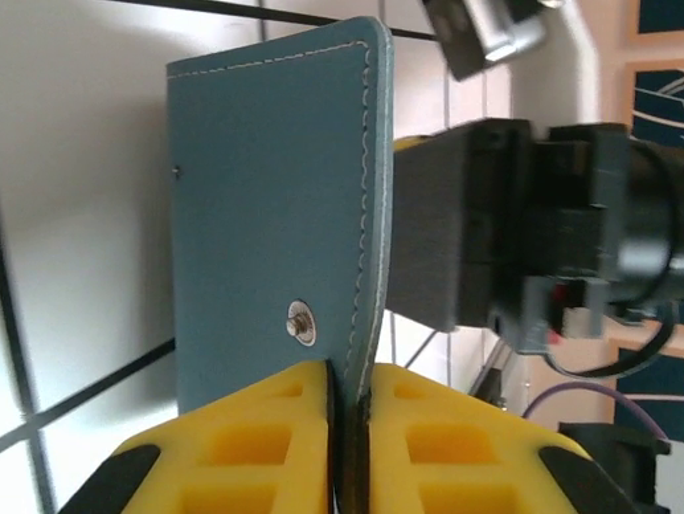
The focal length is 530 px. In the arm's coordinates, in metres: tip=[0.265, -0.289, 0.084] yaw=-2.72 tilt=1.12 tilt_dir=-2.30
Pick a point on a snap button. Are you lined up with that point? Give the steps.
Snap button: pixel (302, 325)
Spot straight below the gripper: (79, 323)
Gap right in the image ~ 0.000 m
Gap up in the image ~ 0.011 m
Image right, in the arm's axes = (cos(yaw), sin(yaw)) = (cos(-2.72), sin(-2.72)) = (-0.912, -0.409)
Image up, in the arm's axes = (-sin(yaw), cos(yaw)) = (0.409, -0.912)
Move = gap right * image right + gap up * image up = 0.000 * (-0.912, -0.409) + 0.011 * (0.409, -0.912) = (0.004, -0.010) m
Goal = tip + move = (0.265, -0.289) + (0.004, -0.010) = (0.269, -0.299) m
Length of the move = sqrt(0.004**2 + (-0.010)**2) = 0.011 m
Lined up (within 0.02 m)? 0.011 < 0.02, so yes
